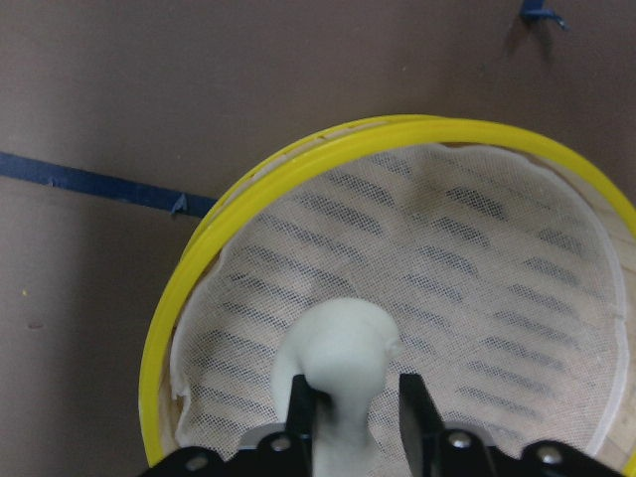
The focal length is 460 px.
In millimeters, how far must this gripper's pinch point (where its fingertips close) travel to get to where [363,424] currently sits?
12

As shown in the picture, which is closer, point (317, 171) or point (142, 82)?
point (317, 171)

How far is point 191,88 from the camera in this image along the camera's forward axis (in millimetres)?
200

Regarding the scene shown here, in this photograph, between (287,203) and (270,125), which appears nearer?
(287,203)

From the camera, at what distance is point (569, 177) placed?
0.613 feet

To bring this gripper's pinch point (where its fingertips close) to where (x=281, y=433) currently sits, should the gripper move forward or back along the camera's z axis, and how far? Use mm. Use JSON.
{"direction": "back", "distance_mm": 44}

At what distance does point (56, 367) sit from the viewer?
222mm

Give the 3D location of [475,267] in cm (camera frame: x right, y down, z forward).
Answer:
(7.1, 1.3, 21.0)

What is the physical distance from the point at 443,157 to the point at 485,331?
0.086 metres

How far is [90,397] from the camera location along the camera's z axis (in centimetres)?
22.8

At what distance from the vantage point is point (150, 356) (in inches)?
6.37

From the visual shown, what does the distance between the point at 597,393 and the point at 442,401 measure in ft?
0.257

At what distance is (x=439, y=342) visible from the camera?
0.217 meters

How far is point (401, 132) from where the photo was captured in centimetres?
15.9

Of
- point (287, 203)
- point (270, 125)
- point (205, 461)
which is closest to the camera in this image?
point (205, 461)

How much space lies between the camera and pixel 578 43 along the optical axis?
218mm

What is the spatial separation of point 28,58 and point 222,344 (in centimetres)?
14.4

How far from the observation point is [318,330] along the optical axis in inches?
6.97

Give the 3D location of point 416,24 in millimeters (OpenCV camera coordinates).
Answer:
(43, -97, 206)

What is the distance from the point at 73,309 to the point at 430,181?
0.572 ft

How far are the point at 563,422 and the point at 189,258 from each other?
0.204 metres

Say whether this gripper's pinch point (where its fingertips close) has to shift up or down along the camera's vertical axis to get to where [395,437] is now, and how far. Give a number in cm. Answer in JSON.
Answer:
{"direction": "down", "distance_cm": 3.9}

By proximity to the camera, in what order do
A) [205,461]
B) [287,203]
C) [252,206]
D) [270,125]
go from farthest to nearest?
[270,125] → [287,203] → [252,206] → [205,461]

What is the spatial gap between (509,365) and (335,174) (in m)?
0.128

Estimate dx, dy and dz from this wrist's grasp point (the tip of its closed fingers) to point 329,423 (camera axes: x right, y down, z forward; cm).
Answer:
(-0.9, 0.8, 0.3)

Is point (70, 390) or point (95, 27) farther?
point (70, 390)

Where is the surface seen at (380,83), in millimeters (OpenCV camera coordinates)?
(27, -71, 210)
